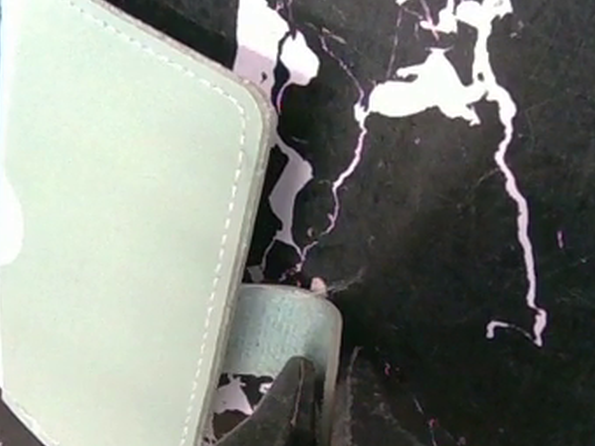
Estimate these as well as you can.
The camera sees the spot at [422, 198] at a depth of 13.1 cm.
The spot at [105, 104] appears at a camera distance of 14.4 cm.
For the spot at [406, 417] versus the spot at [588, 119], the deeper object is the spot at [406, 417].
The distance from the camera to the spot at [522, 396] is 13.4 cm.
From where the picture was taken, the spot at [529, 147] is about 11.9 cm away.
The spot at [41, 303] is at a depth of 17.1 cm.
